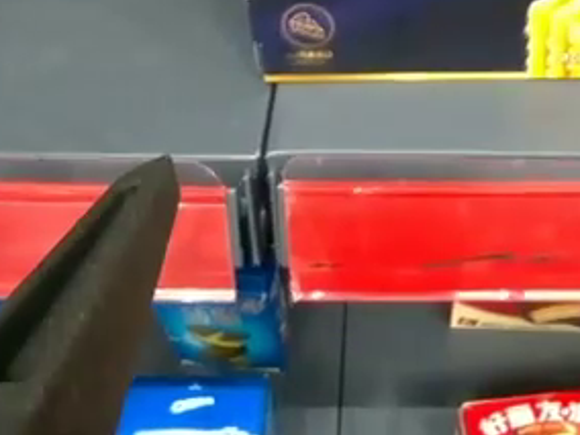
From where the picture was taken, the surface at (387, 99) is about 9.0 inches away.
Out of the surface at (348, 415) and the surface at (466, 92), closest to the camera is the surface at (466, 92).
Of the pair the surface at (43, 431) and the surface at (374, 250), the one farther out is the surface at (374, 250).
